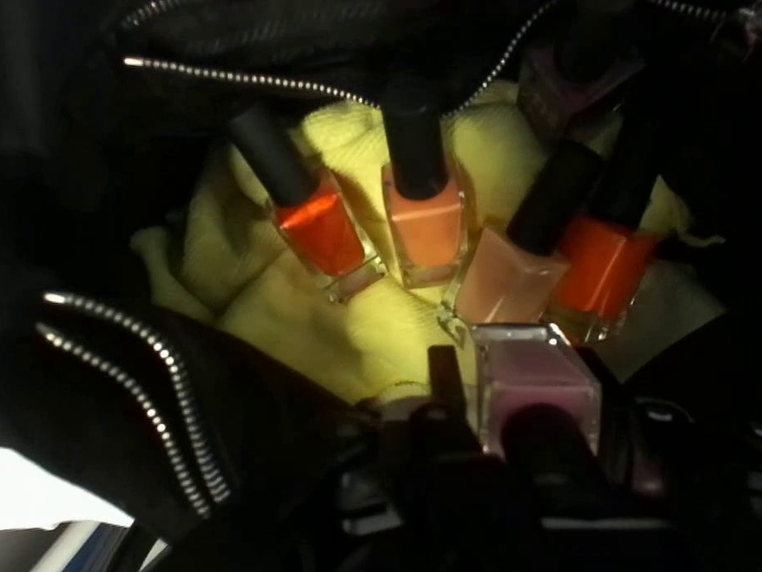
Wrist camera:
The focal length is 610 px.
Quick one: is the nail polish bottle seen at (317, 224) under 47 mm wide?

yep

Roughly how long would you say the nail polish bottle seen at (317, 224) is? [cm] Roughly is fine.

8 cm

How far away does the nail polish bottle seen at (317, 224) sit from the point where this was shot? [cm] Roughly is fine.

21 cm

